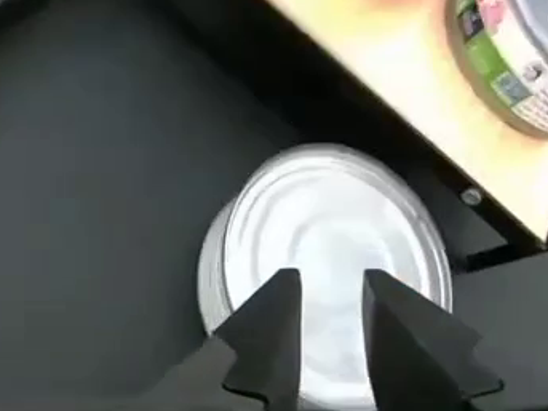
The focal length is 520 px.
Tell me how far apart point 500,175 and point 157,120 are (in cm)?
13.4

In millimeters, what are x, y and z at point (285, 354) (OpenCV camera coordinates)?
(2, 21, 73)

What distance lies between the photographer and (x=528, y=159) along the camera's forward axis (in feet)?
0.696

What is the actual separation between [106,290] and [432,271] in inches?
4.30

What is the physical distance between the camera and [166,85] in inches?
7.94

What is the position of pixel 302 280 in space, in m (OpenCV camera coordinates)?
(0.009, 0.023, 0.158)

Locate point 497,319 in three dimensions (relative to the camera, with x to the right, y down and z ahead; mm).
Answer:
(103, 52, 234)

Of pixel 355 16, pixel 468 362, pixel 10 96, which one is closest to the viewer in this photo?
pixel 468 362

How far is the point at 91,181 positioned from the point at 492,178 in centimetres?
14.8

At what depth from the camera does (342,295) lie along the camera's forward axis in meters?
0.162

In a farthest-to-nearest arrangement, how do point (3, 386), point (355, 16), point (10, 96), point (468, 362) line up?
point (355, 16) > point (10, 96) > point (3, 386) > point (468, 362)

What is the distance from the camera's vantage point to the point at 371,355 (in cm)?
9.6

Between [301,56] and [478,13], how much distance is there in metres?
0.074

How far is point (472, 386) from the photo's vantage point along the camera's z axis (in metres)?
0.061

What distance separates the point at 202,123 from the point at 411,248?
92mm

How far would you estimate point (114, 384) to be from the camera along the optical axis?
15.6 cm

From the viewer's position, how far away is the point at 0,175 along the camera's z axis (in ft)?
0.537

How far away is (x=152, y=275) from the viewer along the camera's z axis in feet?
0.569

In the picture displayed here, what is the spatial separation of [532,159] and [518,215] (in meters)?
0.031

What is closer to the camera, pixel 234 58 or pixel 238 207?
pixel 238 207

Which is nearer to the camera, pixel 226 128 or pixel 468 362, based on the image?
pixel 468 362

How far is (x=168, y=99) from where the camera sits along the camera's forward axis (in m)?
0.200

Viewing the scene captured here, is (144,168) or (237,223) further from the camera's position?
(144,168)
